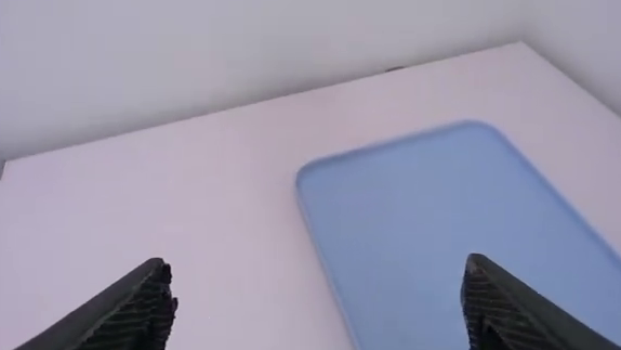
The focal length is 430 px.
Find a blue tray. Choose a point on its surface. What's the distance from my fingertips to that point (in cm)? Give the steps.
Where the fingertips would meet: pixel (317, 281), depth ≈ 9.5 cm
Blue tray: pixel (432, 208), depth ≈ 46.2 cm
Ahead = object depth - fingertip depth = 46.2 - 9.5 = 36.7 cm
Right of the fingertips ≈ 12.8 cm
Down from the fingertips ≈ 5.6 cm
Straight-line distance = √(ahead² + right² + down²) = √(36.7² + 12.8² + 5.6²) = 39.3 cm
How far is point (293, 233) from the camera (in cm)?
44.3
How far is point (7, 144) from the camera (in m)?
0.530
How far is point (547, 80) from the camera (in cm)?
62.9
